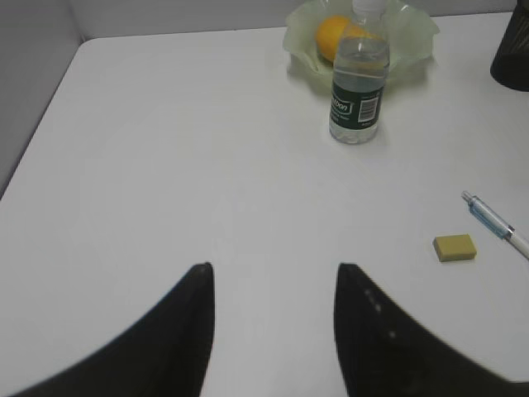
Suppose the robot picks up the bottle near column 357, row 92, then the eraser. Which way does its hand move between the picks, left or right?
right
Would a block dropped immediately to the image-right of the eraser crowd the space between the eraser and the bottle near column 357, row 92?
no
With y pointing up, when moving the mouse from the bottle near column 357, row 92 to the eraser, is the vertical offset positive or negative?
negative
